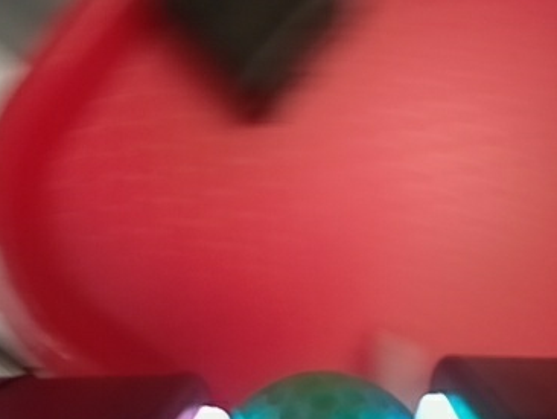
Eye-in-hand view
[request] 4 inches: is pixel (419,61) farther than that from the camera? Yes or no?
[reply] Yes.
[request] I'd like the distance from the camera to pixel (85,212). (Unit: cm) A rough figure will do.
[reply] 16 centimeters.
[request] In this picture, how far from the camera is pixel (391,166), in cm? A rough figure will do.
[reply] 15 centimeters.
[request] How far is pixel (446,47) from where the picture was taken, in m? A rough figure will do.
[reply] 0.15 meters.
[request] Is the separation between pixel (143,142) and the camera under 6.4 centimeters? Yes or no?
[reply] No.
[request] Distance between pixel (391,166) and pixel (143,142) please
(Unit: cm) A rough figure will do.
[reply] 8 centimeters.
